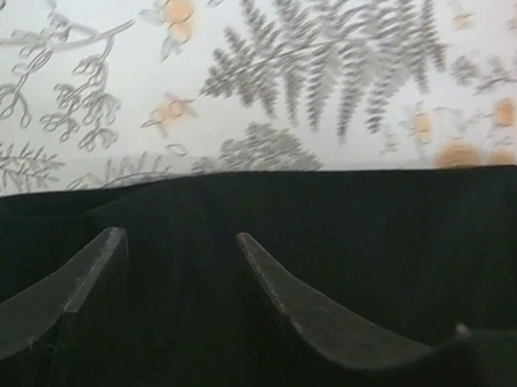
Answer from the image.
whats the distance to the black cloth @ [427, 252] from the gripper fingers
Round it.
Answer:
Right now, the black cloth is 7 inches from the gripper tips.
